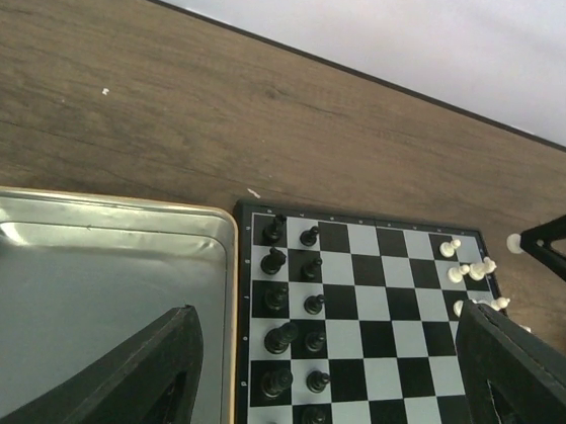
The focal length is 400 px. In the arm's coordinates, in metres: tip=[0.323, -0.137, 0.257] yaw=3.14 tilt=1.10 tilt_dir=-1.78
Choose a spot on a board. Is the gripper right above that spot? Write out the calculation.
Board: pixel (388, 320)
Where the gripper would land: (203, 422)
Offset right in the image ≈ 0.147 m
Offset up in the image ≈ 0.082 m
Image right, in the arm's axes = (cos(yaw), sin(yaw)) = (cos(3.14), sin(3.14)) = (-1.000, 0.002)
Image up, in the arm's axes = (-sin(yaw), cos(yaw)) = (-0.002, -1.000)
Move = offset right × image right + offset up × image up = 0.147 × (-1.000, 0.002) + 0.082 × (-0.002, -1.000) = (-0.147, -0.082) m
New position = tip + move = (0.323, -0.137) + (-0.147, -0.082) = (0.176, -0.219) m
Distance to move = √((-0.147)² + (-0.082)²) = 0.168 m
Lined up (within 0.02 m)? 0.168 ≥ 0.02, so no
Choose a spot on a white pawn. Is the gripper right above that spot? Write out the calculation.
White pawn: pixel (449, 247)
Where the gripper would land: (203, 422)
Offset right in the image ≈ 0.227 m
Offset up in the image ≈ 0.166 m
Image right, in the arm's axes = (cos(yaw), sin(yaw)) = (cos(3.14), sin(3.14)) = (-1.000, 0.002)
Image up, in the arm's axes = (-sin(yaw), cos(yaw)) = (-0.002, -1.000)
Move = offset right × image right + offset up × image up = 0.227 × (-1.000, 0.002) + 0.166 × (-0.002, -1.000) = (-0.227, -0.166) m
New position = tip + move = (0.323, -0.137) + (-0.227, -0.166) = (0.096, -0.303) m
Distance to move = √((-0.227)² + (-0.166)²) = 0.281 m
Lined up (within 0.02 m)? 0.281 ≥ 0.02, so no
